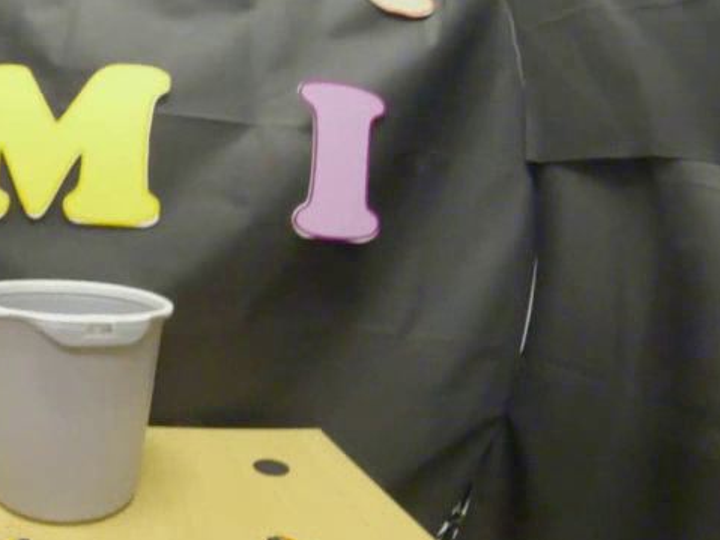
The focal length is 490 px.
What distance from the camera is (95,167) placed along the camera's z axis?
60.2 centimetres

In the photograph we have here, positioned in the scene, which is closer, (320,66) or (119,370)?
(119,370)

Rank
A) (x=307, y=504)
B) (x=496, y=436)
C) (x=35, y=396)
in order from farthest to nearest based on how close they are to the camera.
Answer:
(x=496, y=436)
(x=307, y=504)
(x=35, y=396)

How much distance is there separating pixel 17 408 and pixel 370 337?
571mm

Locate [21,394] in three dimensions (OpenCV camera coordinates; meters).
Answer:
(-0.263, 0.112, 0.301)

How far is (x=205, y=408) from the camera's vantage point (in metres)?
0.676

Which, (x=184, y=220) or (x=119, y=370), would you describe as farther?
(x=184, y=220)

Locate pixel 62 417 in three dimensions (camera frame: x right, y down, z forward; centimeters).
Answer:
(-23.3, 13.5, 31.5)

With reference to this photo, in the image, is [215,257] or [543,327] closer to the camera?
[215,257]

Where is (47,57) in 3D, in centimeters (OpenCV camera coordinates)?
(-42.0, -39.2, 55.8)

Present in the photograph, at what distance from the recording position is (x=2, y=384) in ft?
0.977

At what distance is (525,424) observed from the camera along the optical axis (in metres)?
0.903

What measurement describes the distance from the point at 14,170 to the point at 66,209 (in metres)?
0.106

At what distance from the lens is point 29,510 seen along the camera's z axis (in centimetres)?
30.4

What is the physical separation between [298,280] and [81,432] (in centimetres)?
44.8

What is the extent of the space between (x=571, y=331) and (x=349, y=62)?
64.9 cm

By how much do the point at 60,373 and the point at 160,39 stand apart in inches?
23.92

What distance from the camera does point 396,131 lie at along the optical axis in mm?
799

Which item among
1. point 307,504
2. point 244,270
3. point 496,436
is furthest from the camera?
point 496,436

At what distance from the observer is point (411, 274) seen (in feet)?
2.681

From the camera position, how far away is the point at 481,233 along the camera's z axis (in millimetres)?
878

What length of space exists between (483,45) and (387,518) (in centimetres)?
96.7

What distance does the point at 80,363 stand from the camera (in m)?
0.321
